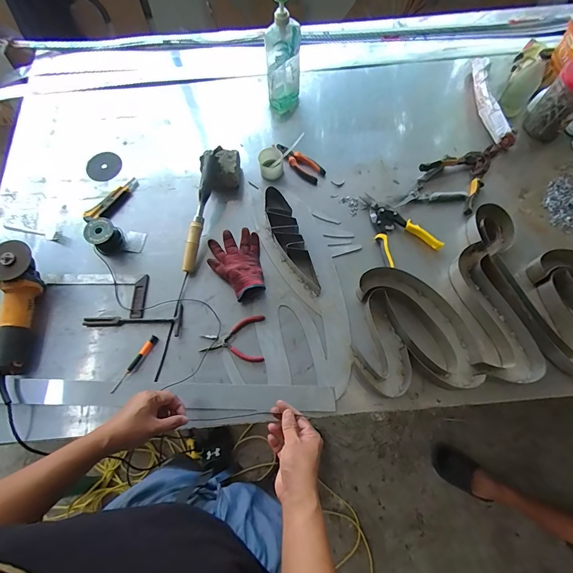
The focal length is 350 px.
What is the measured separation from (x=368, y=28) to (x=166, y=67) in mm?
682

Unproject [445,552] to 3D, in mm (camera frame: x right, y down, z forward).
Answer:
(581, 974, 1279)

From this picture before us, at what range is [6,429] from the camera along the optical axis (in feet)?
2.446

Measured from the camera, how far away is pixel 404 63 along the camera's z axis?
1.133 meters

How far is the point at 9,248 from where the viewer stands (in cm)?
79.5

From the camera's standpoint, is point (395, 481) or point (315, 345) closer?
point (315, 345)

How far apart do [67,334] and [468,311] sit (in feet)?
3.101

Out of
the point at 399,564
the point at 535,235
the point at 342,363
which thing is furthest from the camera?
the point at 399,564

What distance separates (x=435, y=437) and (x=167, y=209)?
1289 millimetres

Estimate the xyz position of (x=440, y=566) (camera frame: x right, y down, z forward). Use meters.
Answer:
(0.557, 1.013, 1.266)

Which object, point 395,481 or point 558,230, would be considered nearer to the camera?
point 558,230

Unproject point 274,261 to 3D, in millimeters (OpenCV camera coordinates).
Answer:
(-31, -61, 868)

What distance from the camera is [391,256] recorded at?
33.47 inches

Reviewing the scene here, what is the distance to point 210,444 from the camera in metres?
1.371

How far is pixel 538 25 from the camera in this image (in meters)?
1.118

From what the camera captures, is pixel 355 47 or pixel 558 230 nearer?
pixel 558 230

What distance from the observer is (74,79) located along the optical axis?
46.00 inches

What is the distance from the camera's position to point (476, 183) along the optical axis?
0.920m

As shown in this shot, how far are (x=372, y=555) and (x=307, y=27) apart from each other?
5.975ft

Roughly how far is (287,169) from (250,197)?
0.433ft

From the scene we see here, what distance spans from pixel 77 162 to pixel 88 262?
0.317 m

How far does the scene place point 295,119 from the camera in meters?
1.058

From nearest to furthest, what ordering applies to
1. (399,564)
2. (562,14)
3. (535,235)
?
(535,235) → (562,14) → (399,564)
